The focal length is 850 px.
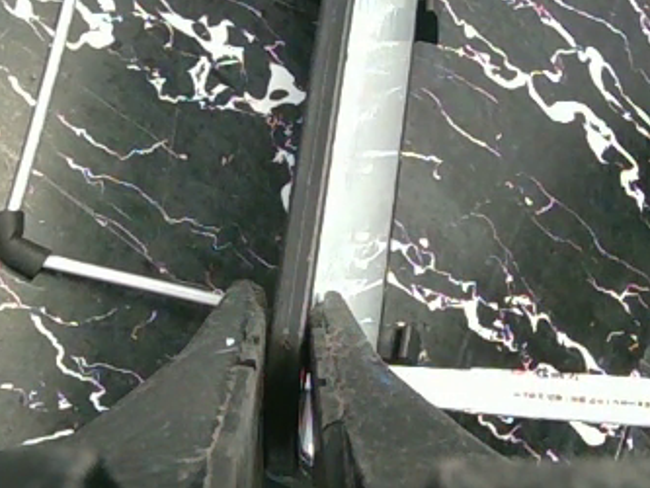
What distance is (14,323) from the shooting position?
290 mm

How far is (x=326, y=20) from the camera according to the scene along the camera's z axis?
14.4 centimetres

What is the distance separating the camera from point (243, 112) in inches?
14.01

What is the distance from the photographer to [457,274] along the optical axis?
1.301 ft

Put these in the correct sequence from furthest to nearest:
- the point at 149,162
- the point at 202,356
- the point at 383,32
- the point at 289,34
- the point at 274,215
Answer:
1. the point at 289,34
2. the point at 274,215
3. the point at 149,162
4. the point at 383,32
5. the point at 202,356

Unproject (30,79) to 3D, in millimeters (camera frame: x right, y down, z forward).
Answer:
(-111, -62, 311)

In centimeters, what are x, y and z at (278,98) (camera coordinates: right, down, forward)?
(-2.1, -6.4, 36.7)

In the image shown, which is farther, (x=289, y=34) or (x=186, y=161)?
(x=289, y=34)

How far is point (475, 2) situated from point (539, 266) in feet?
0.47

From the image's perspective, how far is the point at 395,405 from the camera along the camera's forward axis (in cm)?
9.0

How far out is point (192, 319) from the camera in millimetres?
325

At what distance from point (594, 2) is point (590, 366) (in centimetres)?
21.7

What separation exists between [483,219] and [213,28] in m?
0.16

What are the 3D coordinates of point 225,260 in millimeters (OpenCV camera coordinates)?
(-40, 6, 337)

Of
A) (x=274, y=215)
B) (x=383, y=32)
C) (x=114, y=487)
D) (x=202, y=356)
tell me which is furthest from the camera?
(x=274, y=215)

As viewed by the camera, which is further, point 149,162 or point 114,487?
point 149,162

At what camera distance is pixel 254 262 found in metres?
0.34

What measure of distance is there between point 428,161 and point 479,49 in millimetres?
78

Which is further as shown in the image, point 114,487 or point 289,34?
point 289,34

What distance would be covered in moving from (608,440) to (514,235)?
0.362ft

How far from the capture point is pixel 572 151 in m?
0.46

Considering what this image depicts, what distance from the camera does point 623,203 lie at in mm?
467

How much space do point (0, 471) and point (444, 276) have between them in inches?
14.37
